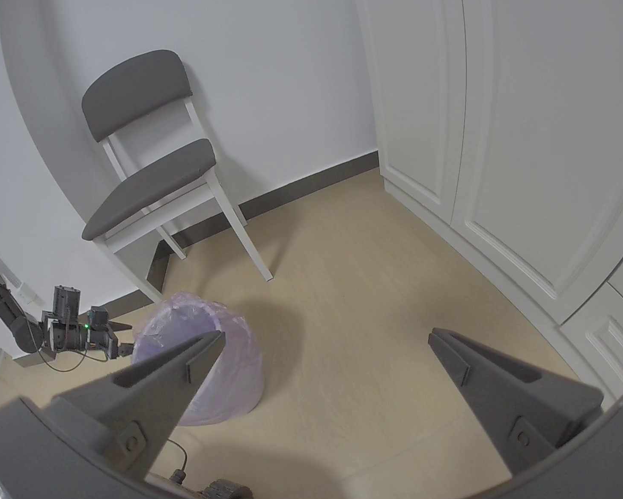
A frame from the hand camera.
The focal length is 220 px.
Seen from the camera, of the point at x=498, y=166 and the point at x=274, y=370 the further one is the point at x=274, y=370.
Looking at the point at x=293, y=346 and the point at x=317, y=236, the camera sits closer to the point at x=293, y=346.
The distance from the camera to the point at x=194, y=85 is 61 centimeters.
